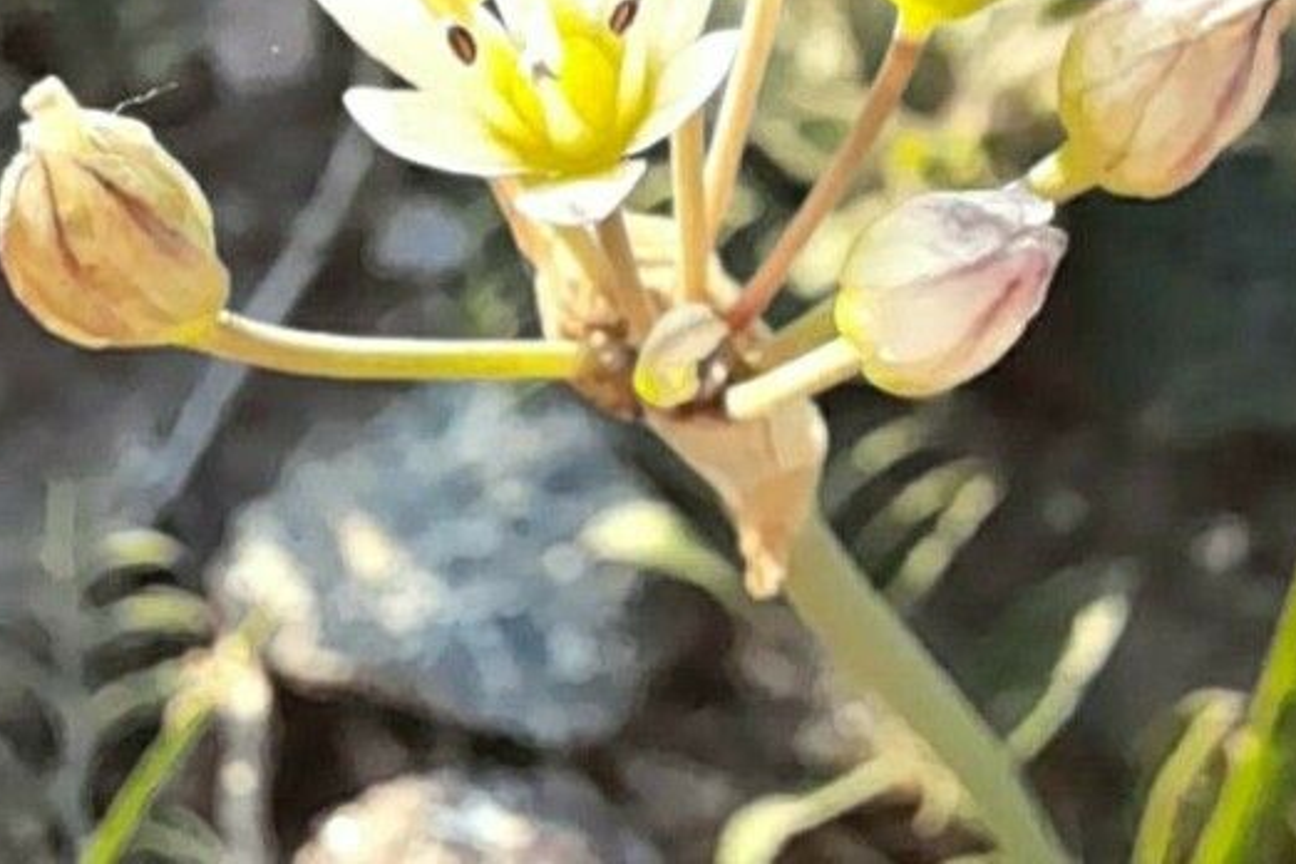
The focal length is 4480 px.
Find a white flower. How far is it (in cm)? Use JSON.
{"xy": [544, 28], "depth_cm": 17.8}
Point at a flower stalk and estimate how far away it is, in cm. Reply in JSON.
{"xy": [383, 356], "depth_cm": 17.6}
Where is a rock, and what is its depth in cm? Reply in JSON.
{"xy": [458, 564], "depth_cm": 23.7}
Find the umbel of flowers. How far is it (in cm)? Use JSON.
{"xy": [664, 60], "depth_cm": 17.7}
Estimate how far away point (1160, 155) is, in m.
0.18
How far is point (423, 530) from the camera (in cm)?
23.8
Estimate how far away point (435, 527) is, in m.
0.24
